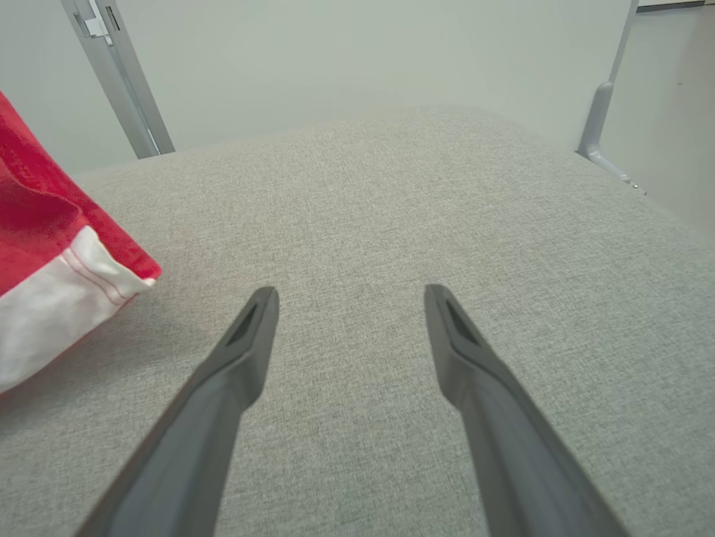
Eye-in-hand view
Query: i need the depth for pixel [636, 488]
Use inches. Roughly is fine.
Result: 6 inches.
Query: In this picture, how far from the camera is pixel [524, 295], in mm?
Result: 210 millimetres.
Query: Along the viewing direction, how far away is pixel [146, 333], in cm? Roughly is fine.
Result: 20 centimetres.
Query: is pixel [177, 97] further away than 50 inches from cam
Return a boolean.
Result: False
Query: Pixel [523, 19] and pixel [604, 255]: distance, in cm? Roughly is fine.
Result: 64 centimetres.
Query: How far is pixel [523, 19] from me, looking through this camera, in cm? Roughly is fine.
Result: 66 centimetres.
